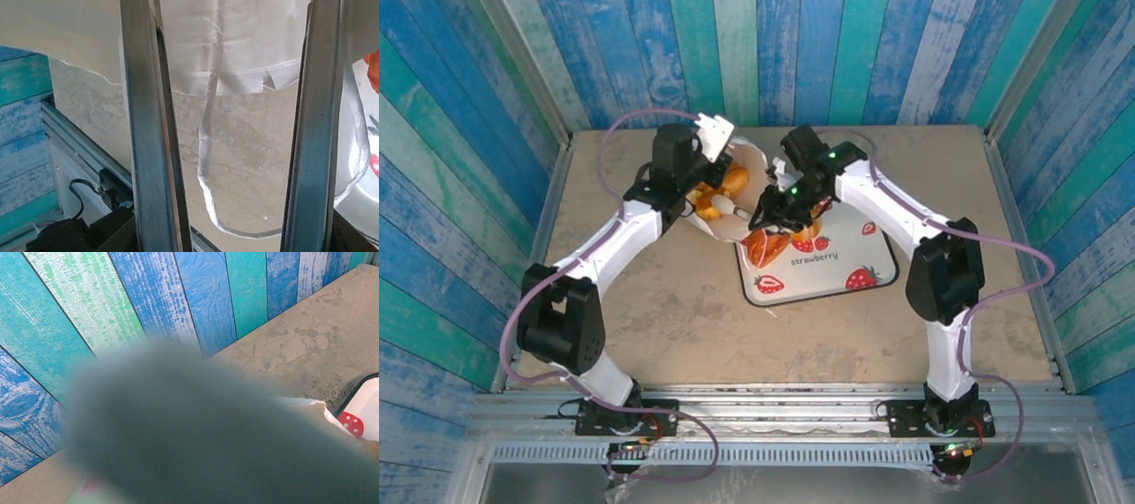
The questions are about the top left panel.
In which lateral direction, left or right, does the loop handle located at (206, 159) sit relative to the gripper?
Left
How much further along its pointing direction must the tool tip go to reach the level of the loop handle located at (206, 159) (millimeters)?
209 millimeters
